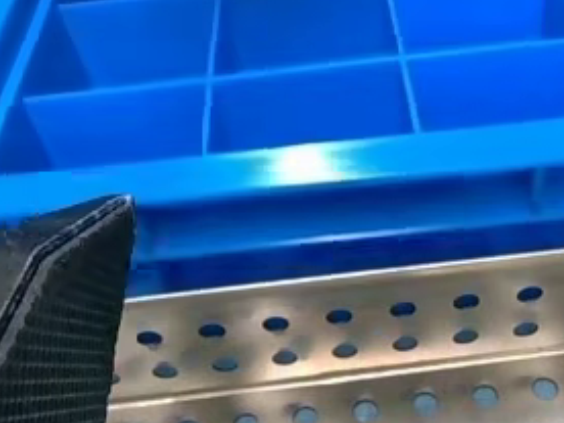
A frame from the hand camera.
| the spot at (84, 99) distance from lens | 0.226 metres |
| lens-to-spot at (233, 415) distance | 0.206 metres |
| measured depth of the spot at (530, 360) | 0.201 metres |
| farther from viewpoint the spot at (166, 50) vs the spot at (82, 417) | the spot at (166, 50) |
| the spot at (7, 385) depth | 0.068 metres |
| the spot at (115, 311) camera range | 0.096 metres |
